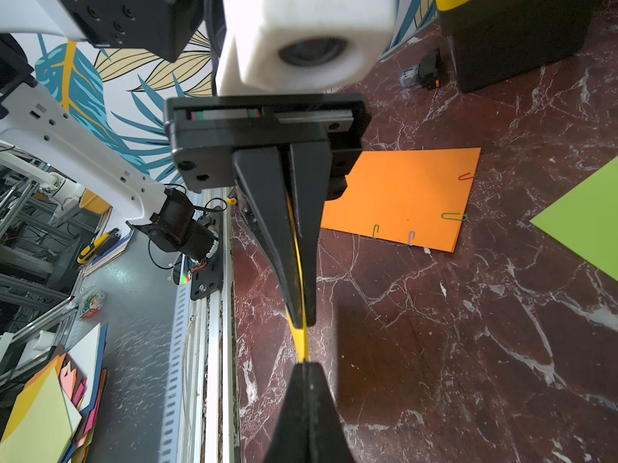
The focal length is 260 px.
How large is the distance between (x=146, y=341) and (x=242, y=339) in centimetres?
23.7

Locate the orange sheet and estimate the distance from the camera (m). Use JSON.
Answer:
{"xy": [453, 217], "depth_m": 0.326}

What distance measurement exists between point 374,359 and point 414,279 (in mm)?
99

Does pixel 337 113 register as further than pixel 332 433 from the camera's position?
Yes

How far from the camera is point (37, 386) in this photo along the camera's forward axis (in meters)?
0.55

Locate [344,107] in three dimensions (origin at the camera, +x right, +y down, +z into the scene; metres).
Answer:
(0.019, -0.061, 0.137)

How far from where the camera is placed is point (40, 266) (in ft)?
6.60

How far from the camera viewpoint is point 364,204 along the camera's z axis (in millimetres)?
403

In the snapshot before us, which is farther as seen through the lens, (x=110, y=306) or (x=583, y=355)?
(x=110, y=306)

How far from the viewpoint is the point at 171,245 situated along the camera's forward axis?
1.440ft

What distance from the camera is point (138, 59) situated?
54.2 cm

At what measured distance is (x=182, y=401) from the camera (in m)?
0.40

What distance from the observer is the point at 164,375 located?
1.434 feet

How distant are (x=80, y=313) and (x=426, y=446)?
2.619 feet

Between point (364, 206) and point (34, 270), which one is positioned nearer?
point (364, 206)

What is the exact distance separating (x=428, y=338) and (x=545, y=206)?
18.4 cm

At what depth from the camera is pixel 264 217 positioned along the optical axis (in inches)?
4.62

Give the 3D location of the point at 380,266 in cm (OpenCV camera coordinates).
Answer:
(9.4, 4.3, 34.6)
